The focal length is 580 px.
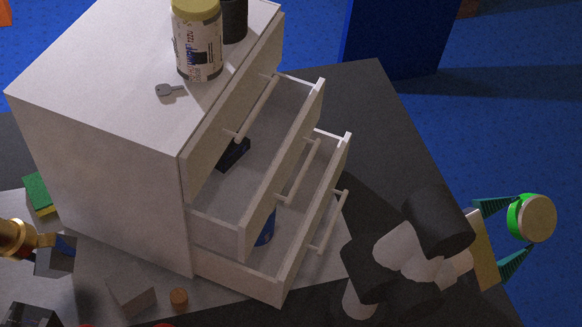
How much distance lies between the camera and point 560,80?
8.484 feet

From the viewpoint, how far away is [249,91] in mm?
974

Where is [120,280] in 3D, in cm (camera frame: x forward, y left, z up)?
(100.3, 29.5, -20.3)

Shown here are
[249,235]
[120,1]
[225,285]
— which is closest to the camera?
[249,235]

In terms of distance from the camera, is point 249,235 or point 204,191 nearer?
point 249,235

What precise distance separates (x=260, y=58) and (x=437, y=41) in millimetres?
1589

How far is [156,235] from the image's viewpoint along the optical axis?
0.999 metres

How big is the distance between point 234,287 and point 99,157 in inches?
13.80

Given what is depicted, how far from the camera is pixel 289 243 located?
1.133 meters

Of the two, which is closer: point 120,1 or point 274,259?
point 120,1

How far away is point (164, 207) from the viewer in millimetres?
912

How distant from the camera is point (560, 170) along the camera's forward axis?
225.9cm

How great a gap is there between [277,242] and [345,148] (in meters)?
0.231

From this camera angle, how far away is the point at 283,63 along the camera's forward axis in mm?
2525

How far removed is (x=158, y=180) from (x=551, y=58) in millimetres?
2348

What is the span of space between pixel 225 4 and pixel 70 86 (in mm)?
262

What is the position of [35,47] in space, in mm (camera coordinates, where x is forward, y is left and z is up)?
(2477, 1093, 498)

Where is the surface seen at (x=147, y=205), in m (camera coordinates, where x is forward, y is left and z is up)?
(0.932, 0.231, -0.068)

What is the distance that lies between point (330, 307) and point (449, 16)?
5.274ft

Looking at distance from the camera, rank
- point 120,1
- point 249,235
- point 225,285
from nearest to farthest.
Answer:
point 249,235, point 120,1, point 225,285

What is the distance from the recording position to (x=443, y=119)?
7.823 ft

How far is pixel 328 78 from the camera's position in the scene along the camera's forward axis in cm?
143.9
